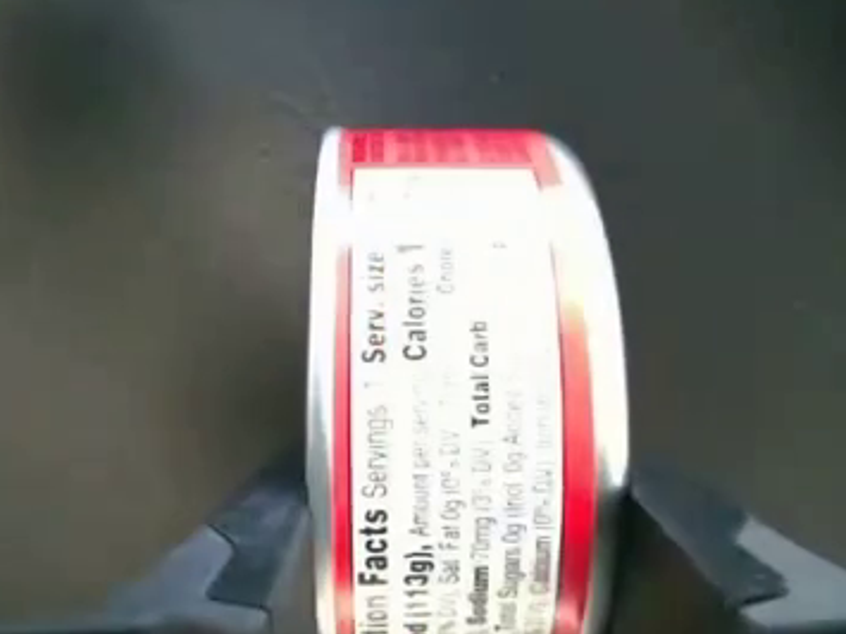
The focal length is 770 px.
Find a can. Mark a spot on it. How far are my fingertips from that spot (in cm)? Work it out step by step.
Where the fingertips would meet: pixel (461, 454), depth ≈ 10.9 cm
Can: pixel (465, 380), depth ≈ 8.3 cm
Forward = object depth - fingertip depth = 8.3 - 10.9 = -2.6 cm
Right of the fingertips ≈ -0.2 cm
Down from the fingertips ≈ -1.2 cm
Total distance = √(forward² + right² + down²) = √((-2.6)² + (-0.2)² + (-1.2)²) = 2.9 cm
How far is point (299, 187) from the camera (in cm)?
17.6
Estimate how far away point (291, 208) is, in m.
0.18
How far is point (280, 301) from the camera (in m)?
0.18
